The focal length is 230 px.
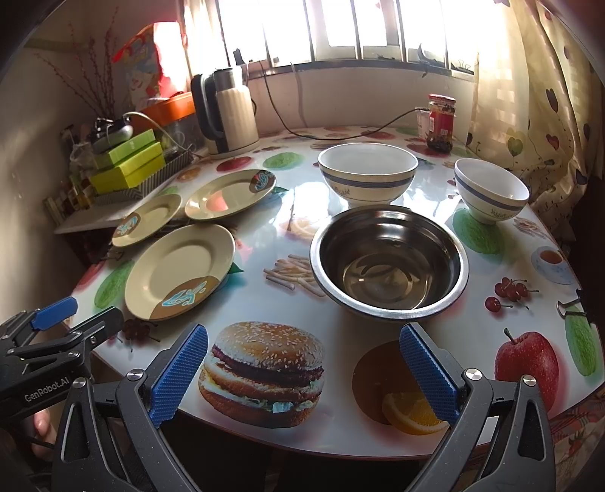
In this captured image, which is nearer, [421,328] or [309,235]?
[421,328]

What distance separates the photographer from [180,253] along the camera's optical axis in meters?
0.26

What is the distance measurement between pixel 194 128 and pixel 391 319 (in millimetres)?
824

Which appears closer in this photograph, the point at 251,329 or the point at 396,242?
the point at 251,329

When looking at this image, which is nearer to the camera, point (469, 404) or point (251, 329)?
point (469, 404)

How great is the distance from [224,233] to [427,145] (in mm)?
497

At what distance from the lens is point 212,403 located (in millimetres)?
135

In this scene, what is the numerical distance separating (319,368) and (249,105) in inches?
23.53

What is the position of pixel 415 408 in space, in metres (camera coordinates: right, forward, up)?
(0.074, 0.115, -0.099)

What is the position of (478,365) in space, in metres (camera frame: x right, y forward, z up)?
(0.132, 0.122, -0.081)

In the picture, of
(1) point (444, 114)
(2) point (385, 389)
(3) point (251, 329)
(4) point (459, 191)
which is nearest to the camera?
(2) point (385, 389)

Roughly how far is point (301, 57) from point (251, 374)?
31.37 inches

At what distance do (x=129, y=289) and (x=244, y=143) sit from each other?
0.45 m

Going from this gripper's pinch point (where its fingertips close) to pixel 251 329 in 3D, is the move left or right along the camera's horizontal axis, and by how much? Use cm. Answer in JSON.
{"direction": "left", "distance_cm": 4.3}

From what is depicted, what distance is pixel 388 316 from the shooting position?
0.424 feet

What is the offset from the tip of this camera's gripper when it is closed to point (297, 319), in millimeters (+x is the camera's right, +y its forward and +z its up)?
(-5, 53, -13)

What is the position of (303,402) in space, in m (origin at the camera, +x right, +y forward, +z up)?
(0.001, 0.132, -0.096)

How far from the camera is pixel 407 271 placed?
196 millimetres

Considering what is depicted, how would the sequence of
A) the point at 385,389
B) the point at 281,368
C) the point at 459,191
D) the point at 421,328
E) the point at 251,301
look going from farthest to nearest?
the point at 459,191 → the point at 251,301 → the point at 281,368 → the point at 385,389 → the point at 421,328

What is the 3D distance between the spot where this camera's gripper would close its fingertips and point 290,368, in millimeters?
49

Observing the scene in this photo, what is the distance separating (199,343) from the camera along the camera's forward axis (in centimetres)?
9.8

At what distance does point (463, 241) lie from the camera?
0.713 feet

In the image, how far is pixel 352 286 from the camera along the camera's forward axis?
0.642ft

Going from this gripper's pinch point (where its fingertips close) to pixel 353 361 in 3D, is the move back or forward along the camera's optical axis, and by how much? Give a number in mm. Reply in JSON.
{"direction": "forward", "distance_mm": 20}

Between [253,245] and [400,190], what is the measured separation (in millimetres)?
169

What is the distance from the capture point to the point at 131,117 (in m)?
0.46

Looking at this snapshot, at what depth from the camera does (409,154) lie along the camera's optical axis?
23.3 centimetres
